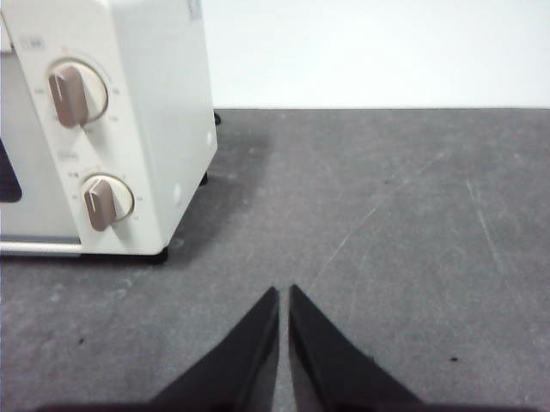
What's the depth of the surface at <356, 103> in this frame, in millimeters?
693
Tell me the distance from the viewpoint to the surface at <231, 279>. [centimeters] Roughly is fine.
32
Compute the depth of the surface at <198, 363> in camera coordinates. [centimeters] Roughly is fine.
8
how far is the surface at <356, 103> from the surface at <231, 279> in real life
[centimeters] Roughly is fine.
48
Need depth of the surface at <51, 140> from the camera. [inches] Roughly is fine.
10
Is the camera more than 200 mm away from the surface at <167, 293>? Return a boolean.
true
